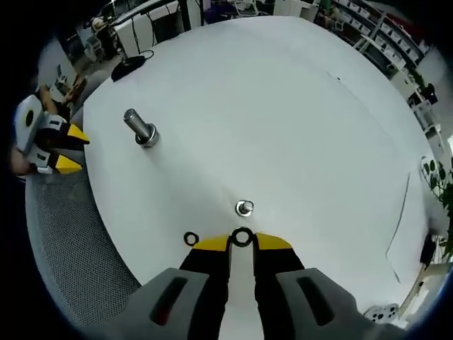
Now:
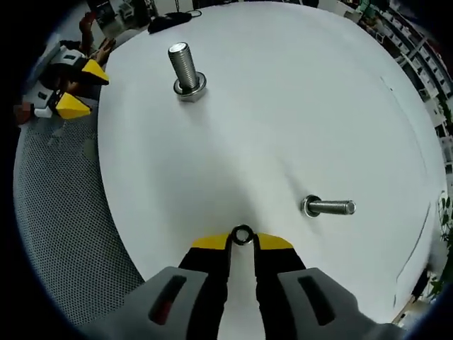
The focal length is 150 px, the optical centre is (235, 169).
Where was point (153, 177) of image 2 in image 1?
[134, 206]
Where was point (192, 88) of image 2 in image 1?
[148, 136]
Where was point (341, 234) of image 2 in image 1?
[288, 227]
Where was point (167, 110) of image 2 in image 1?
[135, 156]
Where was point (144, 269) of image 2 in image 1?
[140, 276]
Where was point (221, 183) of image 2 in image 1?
[177, 202]
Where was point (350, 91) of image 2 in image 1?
[285, 96]
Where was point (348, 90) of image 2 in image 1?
[283, 96]
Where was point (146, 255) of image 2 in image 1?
[139, 264]
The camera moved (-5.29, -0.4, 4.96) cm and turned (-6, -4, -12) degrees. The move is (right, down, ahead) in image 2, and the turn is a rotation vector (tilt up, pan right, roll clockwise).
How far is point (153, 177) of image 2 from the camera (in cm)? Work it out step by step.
Match in image 1: (134, 206)
Lens distortion: too large to triangulate
Estimated depth ≈ 13.4 cm
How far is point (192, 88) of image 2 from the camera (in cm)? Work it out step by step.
Match in image 1: (148, 136)
Lens distortion: too large to triangulate
Estimated depth ≈ 13.4 cm
